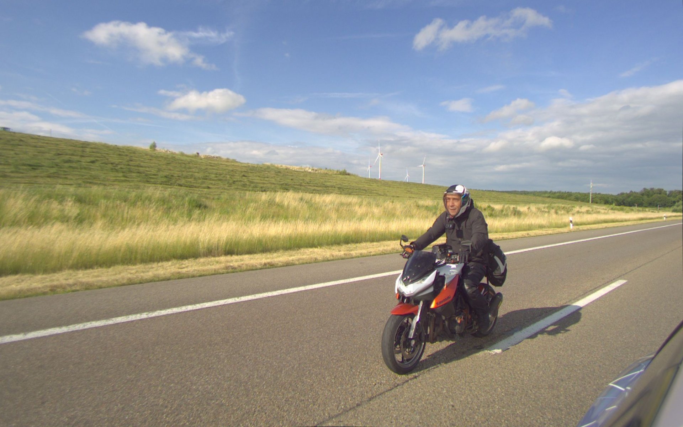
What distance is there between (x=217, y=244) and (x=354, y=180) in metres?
64.4

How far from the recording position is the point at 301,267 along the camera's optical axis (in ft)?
31.2

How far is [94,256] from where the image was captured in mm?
9866

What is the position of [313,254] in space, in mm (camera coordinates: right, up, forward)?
(-809, -1500, 12088)

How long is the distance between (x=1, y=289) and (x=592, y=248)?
17.4 meters

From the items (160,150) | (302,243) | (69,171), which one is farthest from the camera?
(160,150)

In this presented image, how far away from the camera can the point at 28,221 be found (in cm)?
1596

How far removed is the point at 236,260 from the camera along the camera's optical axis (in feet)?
36.0

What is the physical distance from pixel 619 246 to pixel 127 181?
36.0 metres

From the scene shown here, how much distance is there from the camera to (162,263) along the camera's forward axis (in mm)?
10357

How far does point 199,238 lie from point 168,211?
1271 centimetres

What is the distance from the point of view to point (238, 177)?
163 ft

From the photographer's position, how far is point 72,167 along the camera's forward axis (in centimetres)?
3393

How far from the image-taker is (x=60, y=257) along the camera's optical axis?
9.52 m

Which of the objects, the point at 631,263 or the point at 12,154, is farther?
the point at 12,154

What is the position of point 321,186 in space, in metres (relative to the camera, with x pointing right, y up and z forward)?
(-2.39, 3.52, 55.55)

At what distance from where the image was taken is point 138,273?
8.71 meters

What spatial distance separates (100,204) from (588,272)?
24.0m

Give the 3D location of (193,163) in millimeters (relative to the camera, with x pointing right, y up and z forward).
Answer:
(-23827, 7338, 58631)

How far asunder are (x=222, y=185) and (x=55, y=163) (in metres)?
15.5

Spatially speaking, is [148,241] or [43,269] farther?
[148,241]

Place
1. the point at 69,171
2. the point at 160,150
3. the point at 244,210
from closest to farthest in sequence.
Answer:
the point at 244,210, the point at 69,171, the point at 160,150

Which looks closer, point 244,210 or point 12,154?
point 244,210
